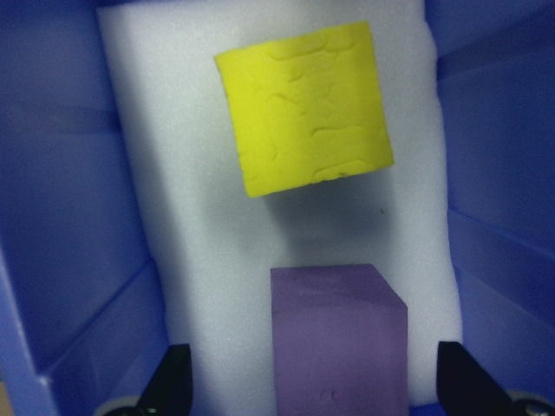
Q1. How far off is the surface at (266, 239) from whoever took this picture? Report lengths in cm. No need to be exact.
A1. 23 cm

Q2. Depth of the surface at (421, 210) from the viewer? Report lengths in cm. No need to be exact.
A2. 23 cm

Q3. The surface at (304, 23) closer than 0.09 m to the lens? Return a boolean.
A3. false

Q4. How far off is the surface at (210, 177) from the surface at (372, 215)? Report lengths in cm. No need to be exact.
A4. 9 cm

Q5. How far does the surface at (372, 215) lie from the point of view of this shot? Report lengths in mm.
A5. 226 mm

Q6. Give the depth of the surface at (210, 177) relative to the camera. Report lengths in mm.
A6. 220 mm

